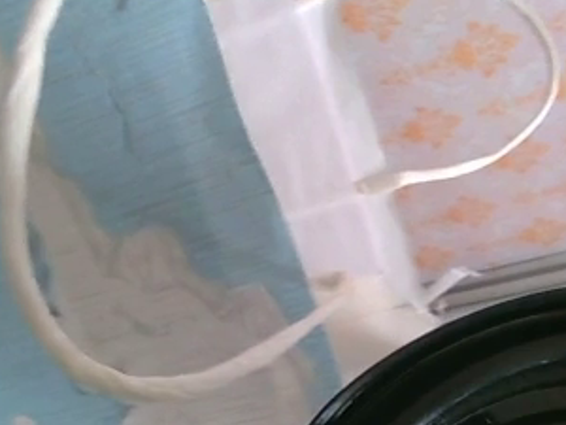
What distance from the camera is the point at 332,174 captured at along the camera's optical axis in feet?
0.88

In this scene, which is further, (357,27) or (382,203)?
(357,27)

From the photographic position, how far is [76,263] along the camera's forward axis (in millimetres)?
175

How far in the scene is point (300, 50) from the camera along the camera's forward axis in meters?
0.26

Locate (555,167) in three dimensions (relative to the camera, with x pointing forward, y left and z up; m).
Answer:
(0.703, -0.256, 0.042)

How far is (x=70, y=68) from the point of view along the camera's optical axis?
0.16 meters

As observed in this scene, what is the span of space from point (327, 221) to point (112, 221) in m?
0.12

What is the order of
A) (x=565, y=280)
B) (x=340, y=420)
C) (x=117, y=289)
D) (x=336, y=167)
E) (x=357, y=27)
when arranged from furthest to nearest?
(x=565, y=280), (x=357, y=27), (x=336, y=167), (x=117, y=289), (x=340, y=420)

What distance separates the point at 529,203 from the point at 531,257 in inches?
4.32

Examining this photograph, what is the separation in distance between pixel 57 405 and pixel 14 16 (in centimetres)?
9.6

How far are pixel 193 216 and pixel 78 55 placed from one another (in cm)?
4.1

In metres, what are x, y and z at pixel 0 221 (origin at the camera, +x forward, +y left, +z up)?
(0.172, 0.065, -0.002)

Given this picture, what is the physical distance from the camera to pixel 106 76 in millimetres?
160

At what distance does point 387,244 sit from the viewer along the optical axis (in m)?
0.27

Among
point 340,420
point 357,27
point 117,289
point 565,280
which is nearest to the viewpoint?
point 340,420

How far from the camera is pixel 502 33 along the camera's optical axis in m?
0.57

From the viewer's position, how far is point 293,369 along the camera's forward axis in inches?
6.67

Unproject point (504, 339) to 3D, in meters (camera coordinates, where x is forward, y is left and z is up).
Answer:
(0.086, -0.026, -0.015)

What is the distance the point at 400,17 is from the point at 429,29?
0.98 inches

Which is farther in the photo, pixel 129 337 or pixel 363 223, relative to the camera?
pixel 363 223

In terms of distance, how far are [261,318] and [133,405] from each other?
45 millimetres

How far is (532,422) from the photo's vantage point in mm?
96

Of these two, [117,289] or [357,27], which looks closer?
[117,289]
